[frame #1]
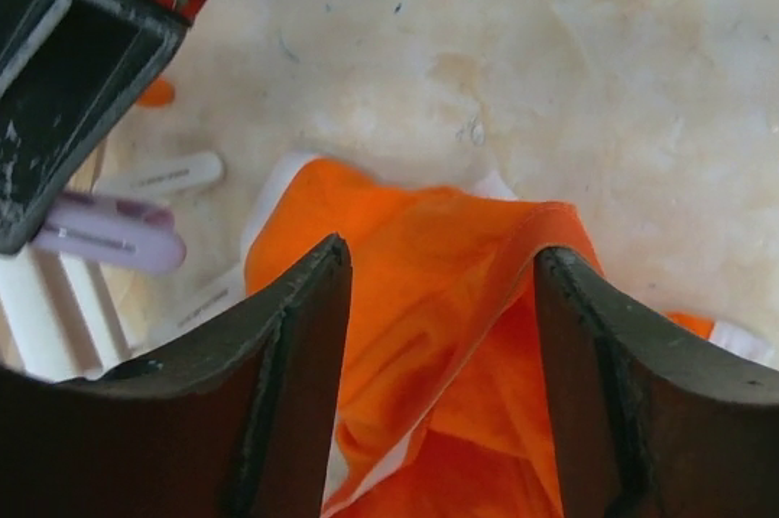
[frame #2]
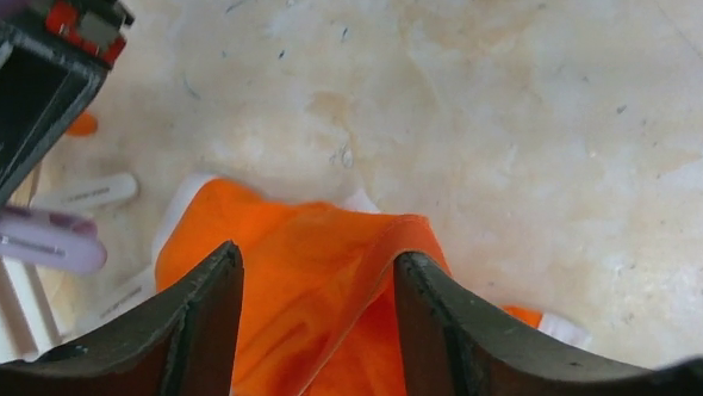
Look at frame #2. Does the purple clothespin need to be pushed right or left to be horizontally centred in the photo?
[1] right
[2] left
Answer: 1
